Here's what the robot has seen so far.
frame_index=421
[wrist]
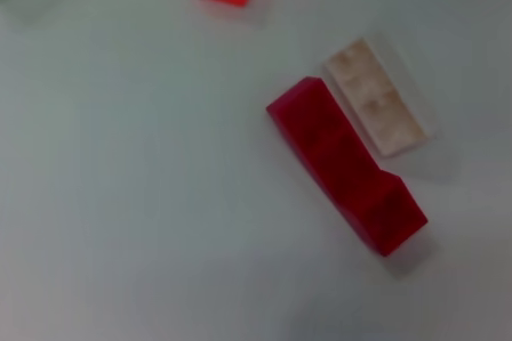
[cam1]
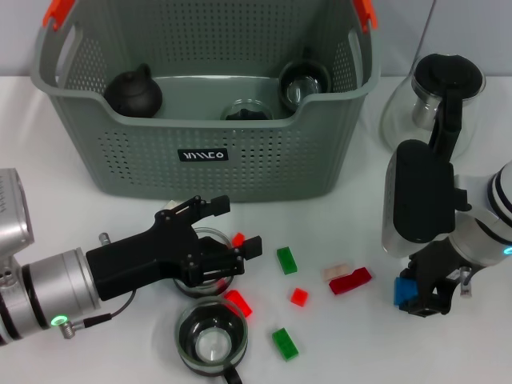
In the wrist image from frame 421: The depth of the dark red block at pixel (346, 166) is 19 cm.
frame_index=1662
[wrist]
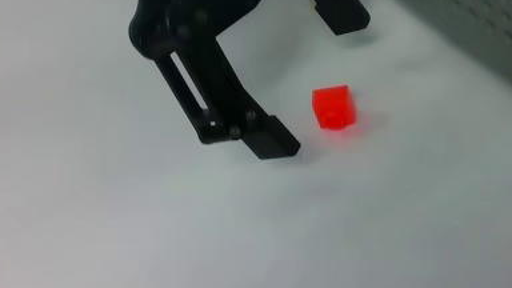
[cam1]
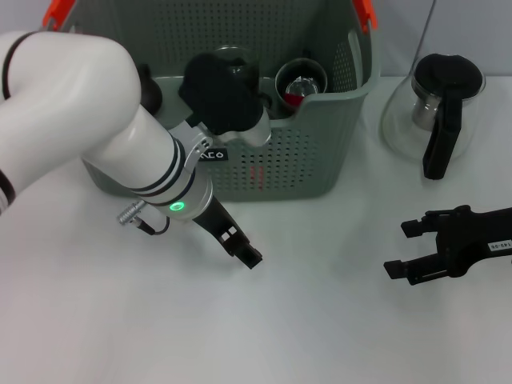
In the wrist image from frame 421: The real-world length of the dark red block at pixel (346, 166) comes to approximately 5 cm.
